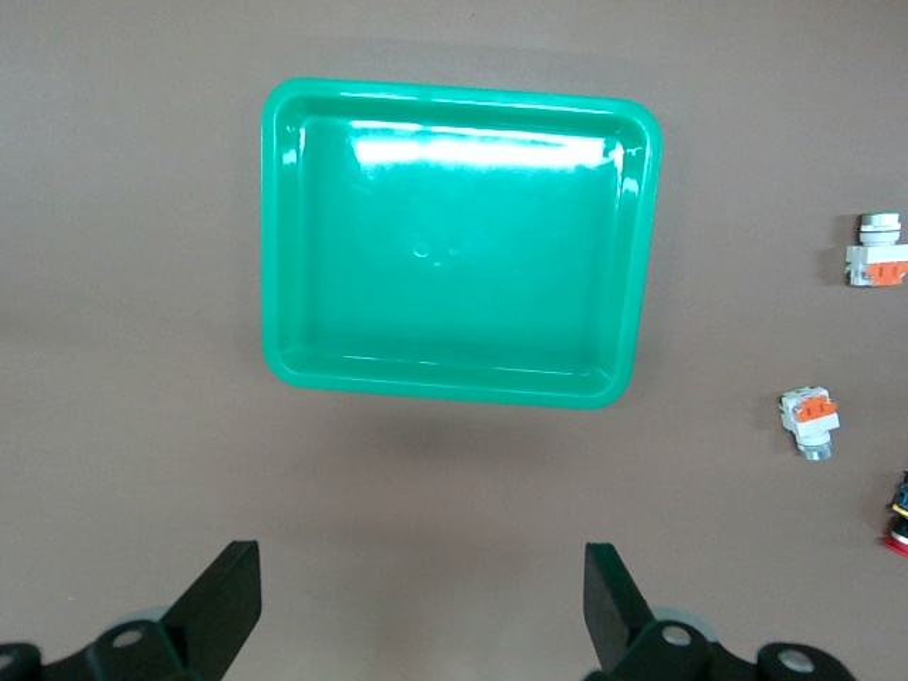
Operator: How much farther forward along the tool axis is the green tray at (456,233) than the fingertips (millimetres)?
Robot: 344 mm.
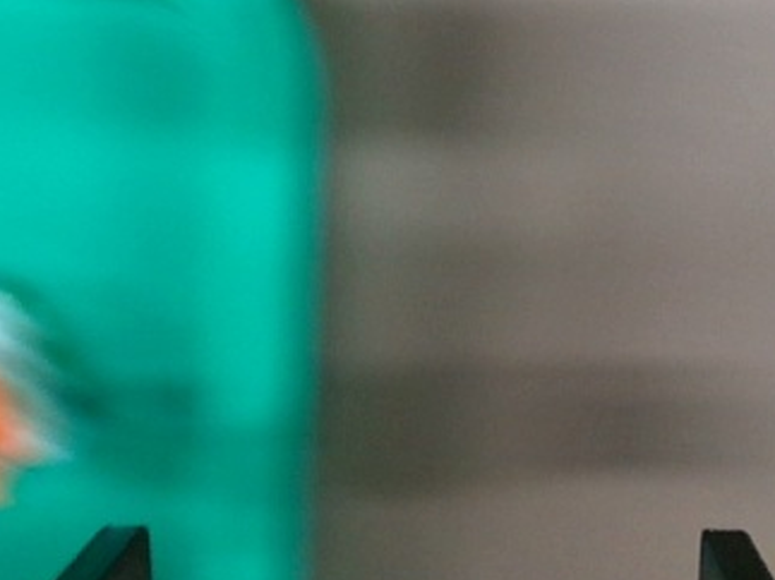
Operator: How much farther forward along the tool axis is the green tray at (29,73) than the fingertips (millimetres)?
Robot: 33 mm.
